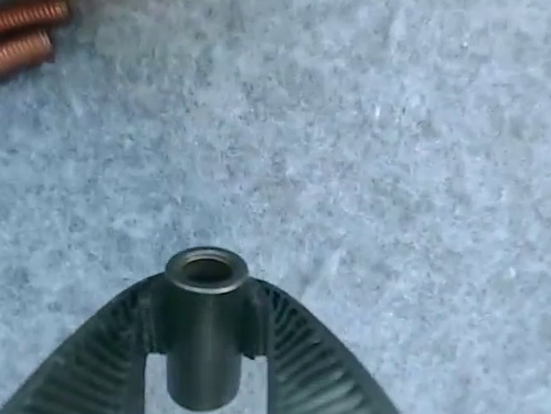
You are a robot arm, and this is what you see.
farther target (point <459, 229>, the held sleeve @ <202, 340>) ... point <459, 229>
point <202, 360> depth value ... 11 cm
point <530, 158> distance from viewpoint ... 15 cm
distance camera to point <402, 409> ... 15 cm
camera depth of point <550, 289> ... 15 cm
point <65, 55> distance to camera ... 16 cm
